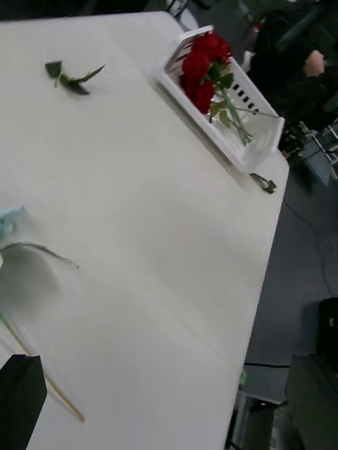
**Question:** Does the serrated leaf at (54, 69) fit in 0.01 m of space side to side? Answer in JSON.
**Answer:** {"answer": false}

**Question:** Order the red flower at (202, 97) and the serrated leaf at (54, 69) by distance to the camera: which is closest? Answer in JSON.
**Answer:** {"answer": "serrated leaf"}

**Question:** Before I do anything, I need to know how wide the red rose at (197, 65) is. (in m) Roughly is fine. Answer in JSON.
**Answer:** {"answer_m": 0.07}

